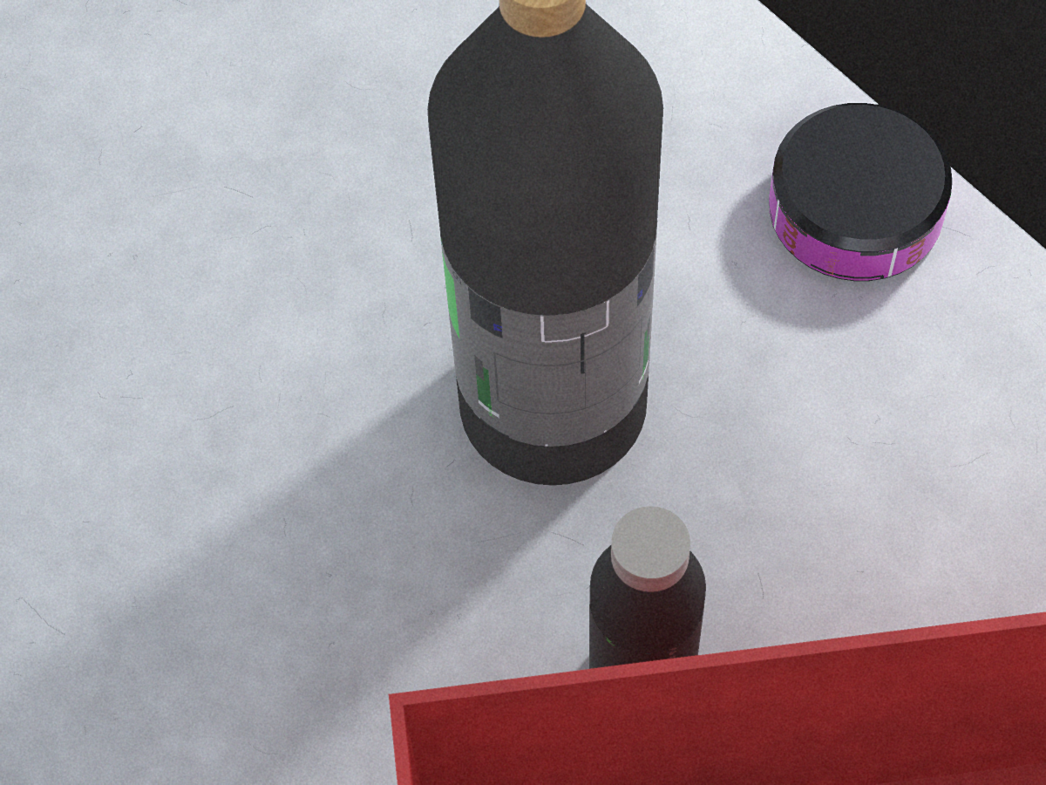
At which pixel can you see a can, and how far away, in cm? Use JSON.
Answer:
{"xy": [859, 191], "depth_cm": 101.1}

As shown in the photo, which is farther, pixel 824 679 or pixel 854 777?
pixel 854 777

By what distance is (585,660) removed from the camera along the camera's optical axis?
941 millimetres

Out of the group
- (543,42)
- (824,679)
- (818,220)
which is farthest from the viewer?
(818,220)

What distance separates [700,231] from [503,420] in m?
0.170

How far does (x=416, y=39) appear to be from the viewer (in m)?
1.104

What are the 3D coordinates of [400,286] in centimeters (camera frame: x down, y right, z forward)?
(-5.1, -5.9, 103.4)

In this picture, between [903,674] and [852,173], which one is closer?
[903,674]

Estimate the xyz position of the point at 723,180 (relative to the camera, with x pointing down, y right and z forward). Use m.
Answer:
(-0.105, 0.099, 1.058)

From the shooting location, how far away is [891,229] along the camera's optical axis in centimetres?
100.1

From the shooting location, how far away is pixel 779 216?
1.023 m

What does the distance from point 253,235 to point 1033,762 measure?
17.44 inches

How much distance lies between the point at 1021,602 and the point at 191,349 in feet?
1.318

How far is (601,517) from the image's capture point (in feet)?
3.194

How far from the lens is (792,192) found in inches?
39.85

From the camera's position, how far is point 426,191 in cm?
105.9

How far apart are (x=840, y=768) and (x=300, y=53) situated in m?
0.465

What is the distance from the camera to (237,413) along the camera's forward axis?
100.3cm
